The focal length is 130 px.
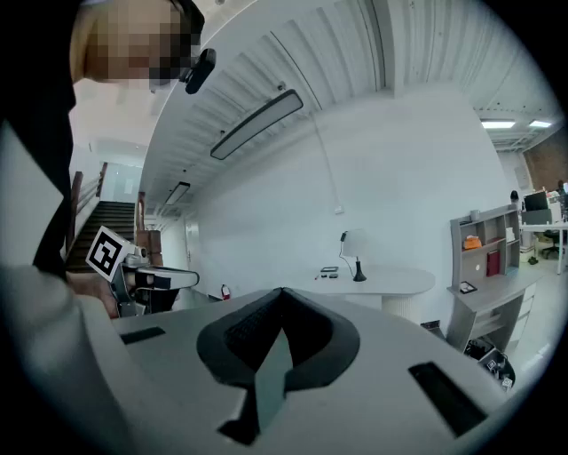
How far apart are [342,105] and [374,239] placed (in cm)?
154.4

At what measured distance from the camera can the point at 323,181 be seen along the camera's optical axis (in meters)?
1.347

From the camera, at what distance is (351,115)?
3.777ft

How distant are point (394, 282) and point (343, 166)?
1.110 metres

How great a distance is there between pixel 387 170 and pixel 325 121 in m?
0.900

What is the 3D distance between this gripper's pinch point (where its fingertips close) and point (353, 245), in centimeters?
87.2

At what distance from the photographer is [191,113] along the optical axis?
3.412ft

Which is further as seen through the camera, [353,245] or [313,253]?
[313,253]

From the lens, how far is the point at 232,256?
2.103 meters

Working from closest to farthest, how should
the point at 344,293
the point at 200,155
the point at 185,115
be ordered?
the point at 344,293 < the point at 185,115 < the point at 200,155

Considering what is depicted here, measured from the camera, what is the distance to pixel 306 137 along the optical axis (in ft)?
4.719

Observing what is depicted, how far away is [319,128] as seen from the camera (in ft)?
4.447

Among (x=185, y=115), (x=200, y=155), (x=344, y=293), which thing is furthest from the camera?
(x=200, y=155)

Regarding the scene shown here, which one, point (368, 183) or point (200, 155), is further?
point (200, 155)

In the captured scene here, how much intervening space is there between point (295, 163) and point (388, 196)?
106.1 centimetres

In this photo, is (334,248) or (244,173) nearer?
(334,248)

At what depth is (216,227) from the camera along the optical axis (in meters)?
2.333

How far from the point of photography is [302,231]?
147.3 cm

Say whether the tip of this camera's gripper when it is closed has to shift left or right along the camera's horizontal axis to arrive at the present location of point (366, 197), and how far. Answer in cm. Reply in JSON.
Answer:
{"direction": "right", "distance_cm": 78.0}

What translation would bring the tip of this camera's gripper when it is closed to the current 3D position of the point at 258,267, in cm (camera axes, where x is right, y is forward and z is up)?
(-34.8, 170.0, -54.4)

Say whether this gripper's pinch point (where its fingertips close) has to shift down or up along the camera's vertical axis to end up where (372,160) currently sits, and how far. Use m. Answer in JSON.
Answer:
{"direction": "up", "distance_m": 0.664}

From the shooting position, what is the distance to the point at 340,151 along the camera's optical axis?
4.078 ft

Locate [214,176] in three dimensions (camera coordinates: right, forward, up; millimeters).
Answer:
(-1370, 2386, 938)

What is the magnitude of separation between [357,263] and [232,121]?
1965 millimetres

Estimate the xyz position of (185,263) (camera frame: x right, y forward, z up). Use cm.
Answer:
(-285.2, 327.9, -113.0)

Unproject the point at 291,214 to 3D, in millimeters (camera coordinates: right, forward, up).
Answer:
(85, 1541, 111)

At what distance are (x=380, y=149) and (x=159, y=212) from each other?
4670mm
